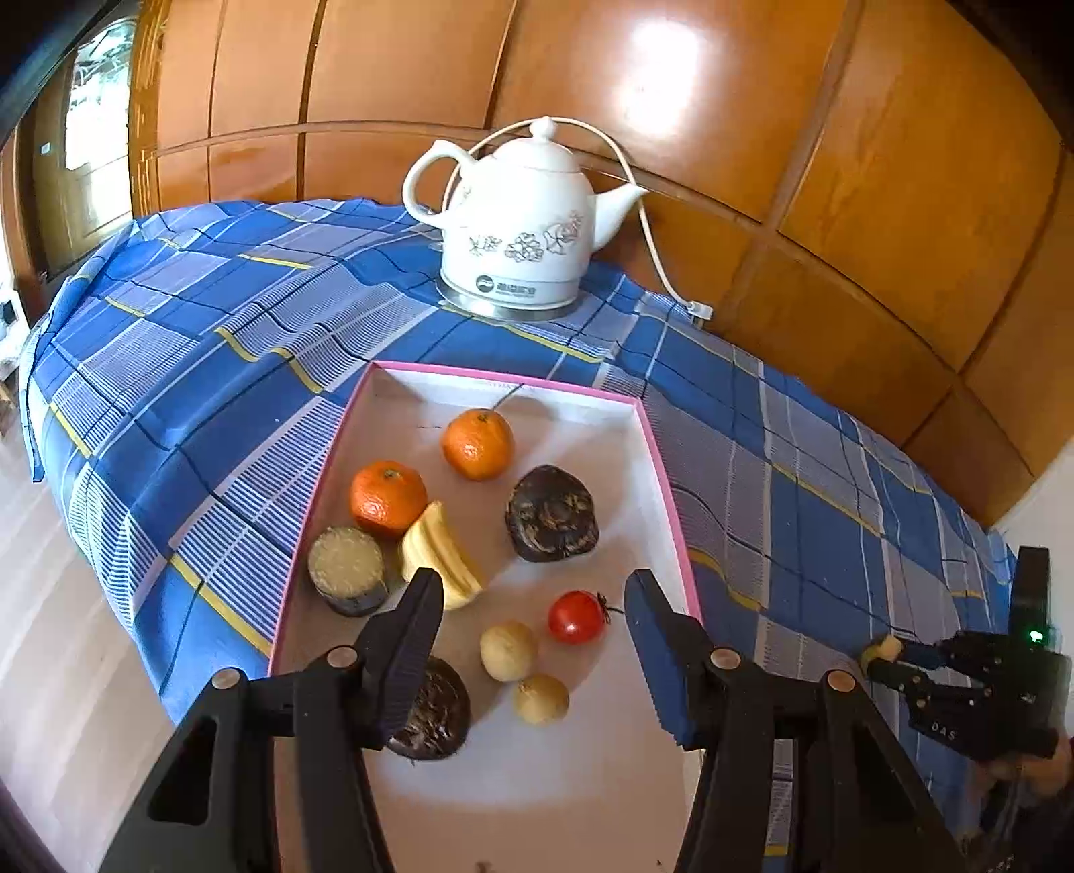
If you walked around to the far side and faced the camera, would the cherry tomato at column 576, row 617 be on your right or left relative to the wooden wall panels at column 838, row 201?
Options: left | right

right

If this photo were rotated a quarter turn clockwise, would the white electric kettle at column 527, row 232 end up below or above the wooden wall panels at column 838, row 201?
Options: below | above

above

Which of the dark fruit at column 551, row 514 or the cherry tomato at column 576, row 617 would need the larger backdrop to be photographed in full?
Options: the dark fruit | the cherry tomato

the dark fruit

